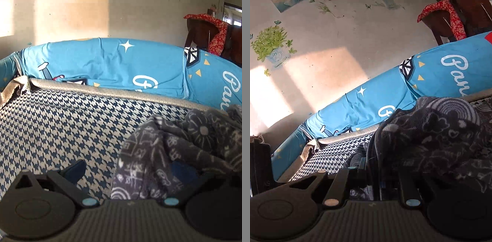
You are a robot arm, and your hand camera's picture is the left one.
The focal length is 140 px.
* **the spot at pixel x=147, y=71 / the bed at x=53, y=130 distance:** 12.4 inches
* **distance from the spot at pixel x=17, y=133 to the spot at pixel x=168, y=56:** 19.0 inches
* **depth of the bed at x=53, y=130:** 12.3 inches
* **measured depth of the spot at pixel x=101, y=18:** 29.3 inches
* **depth difference (the spot at pixel x=25, y=82 farther than the spot at pixel x=152, y=44):** 2.6 inches
* **the spot at pixel x=17, y=133 camera depth:** 11.6 inches
* **straight-line distance the spot at pixel x=101, y=18 to the spot at pixel x=25, y=82:** 26.0 inches
* **nearer to lens (the spot at pixel x=63, y=127 / the spot at pixel x=147, y=71):** the spot at pixel x=63, y=127
